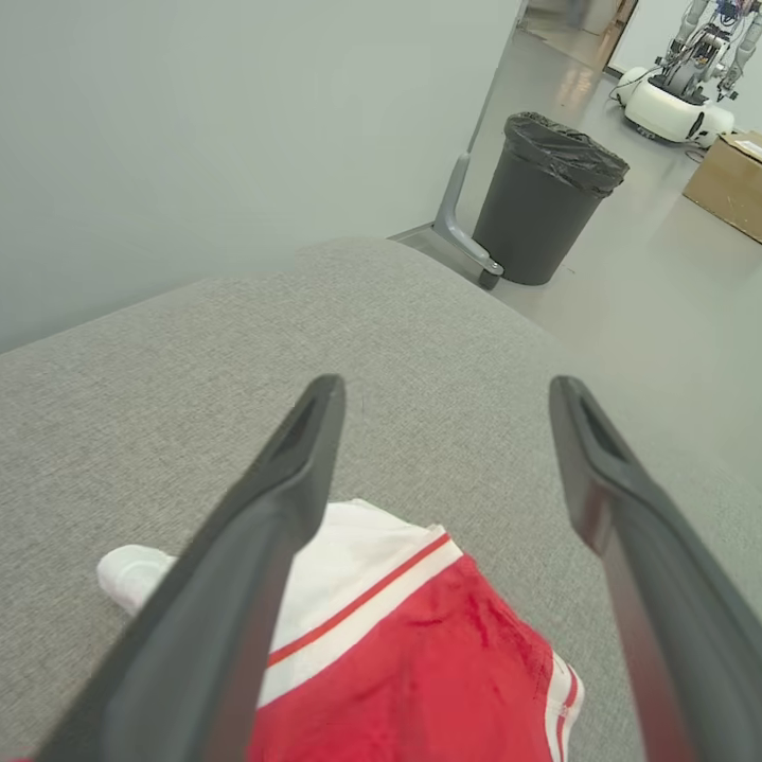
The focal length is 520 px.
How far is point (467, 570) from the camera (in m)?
0.226
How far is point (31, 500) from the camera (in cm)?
23.6
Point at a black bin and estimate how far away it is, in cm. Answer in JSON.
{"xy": [560, 173], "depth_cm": 108.0}
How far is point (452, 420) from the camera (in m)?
0.360
